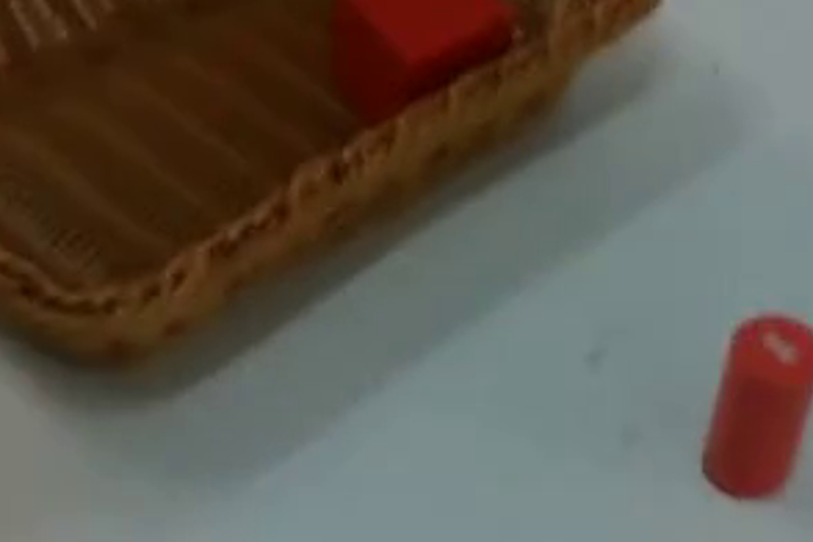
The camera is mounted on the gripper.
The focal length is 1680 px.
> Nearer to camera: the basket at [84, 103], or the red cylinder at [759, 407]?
The red cylinder is nearer.
